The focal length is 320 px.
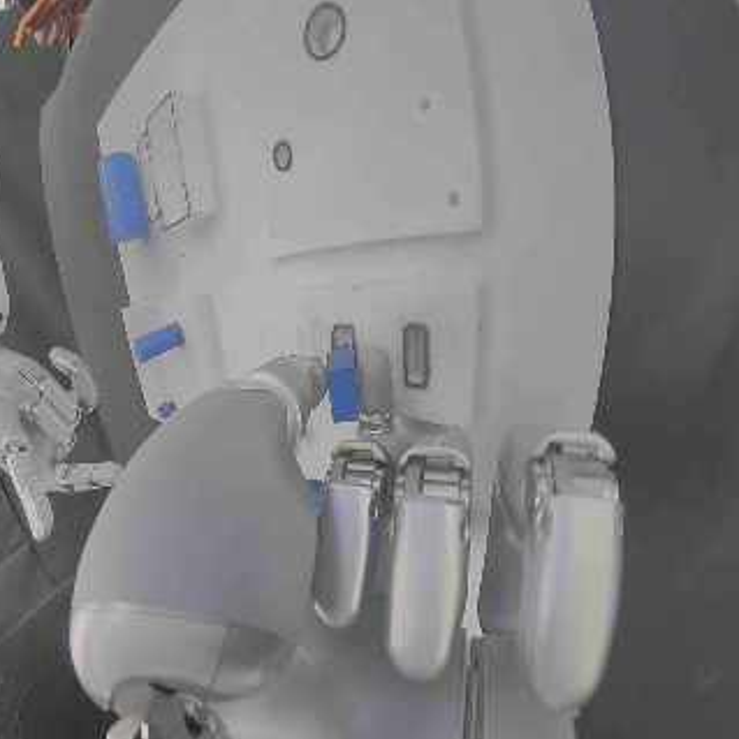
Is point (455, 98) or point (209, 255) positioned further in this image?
point (209, 255)

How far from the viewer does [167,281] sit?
224mm

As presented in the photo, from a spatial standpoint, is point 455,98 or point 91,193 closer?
point 455,98

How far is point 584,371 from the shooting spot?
0.115 meters

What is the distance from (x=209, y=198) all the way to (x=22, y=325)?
3.795ft

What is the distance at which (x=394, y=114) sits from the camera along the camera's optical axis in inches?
4.44

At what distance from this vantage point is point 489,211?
117 millimetres

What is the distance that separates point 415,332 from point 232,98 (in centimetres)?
14.9

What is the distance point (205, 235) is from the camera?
0.189m

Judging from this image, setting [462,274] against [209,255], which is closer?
[462,274]

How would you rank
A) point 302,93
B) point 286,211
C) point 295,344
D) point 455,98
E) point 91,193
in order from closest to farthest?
point 455,98
point 302,93
point 286,211
point 295,344
point 91,193

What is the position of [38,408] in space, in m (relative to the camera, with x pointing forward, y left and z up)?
(0.163, 0.270, -0.019)

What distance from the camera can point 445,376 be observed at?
0.449 ft

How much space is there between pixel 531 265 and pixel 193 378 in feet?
0.765

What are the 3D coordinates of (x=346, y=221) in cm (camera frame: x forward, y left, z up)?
(13.5, 0.9, 5.3)

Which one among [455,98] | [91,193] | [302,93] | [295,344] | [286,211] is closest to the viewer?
[455,98]

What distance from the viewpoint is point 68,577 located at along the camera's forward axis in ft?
2.408

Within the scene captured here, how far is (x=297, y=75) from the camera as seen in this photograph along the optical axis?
0.123 meters

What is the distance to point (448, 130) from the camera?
0.352 feet

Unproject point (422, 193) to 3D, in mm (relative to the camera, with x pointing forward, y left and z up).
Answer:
(118, -22, 55)

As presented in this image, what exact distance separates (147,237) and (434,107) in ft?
0.811

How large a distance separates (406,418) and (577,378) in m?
0.081

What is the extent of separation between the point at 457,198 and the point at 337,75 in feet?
0.220
